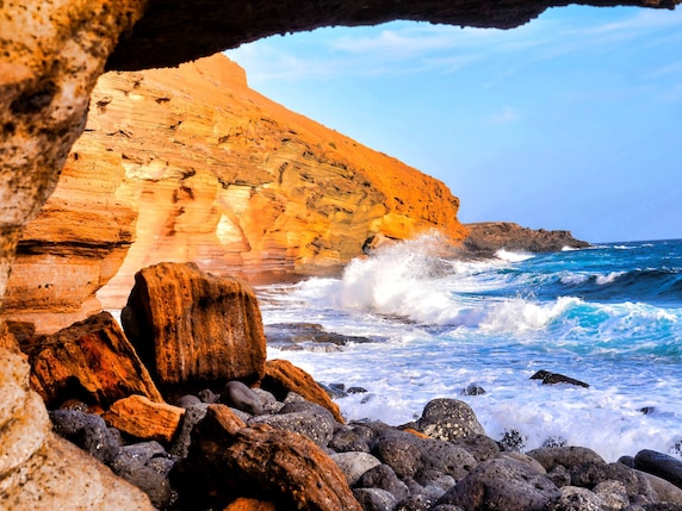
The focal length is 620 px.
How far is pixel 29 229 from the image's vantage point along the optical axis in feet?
22.8

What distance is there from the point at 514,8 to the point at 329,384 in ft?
21.2

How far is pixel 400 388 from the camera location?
8.27 meters

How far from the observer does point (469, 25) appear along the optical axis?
300 cm

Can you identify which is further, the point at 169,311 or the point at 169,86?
the point at 169,86

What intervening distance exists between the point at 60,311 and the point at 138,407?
11.5ft

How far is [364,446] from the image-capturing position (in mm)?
4842

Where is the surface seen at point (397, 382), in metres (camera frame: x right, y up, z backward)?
(0.79, -1.79, -8.64)

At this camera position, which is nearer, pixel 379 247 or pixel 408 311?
pixel 408 311

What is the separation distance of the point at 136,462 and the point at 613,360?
903 centimetres

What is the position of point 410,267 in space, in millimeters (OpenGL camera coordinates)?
(3704, -633, -32764)

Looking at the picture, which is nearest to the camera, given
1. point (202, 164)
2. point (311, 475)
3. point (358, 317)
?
point (311, 475)

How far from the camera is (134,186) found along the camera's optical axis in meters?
19.8

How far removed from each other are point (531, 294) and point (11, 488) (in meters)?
23.3

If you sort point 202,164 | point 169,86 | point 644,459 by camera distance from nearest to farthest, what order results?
point 644,459 < point 202,164 < point 169,86

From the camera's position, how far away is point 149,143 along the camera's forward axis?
2125cm

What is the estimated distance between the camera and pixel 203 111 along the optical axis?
25.6 meters

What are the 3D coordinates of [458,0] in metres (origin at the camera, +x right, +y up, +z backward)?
(0.50, 1.08, -2.61)

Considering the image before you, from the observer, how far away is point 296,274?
3074 cm

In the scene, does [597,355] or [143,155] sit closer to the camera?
[597,355]

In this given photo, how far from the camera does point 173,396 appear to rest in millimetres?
6347

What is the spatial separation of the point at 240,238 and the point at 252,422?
21.1 metres

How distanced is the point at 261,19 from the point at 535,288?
24.9 meters
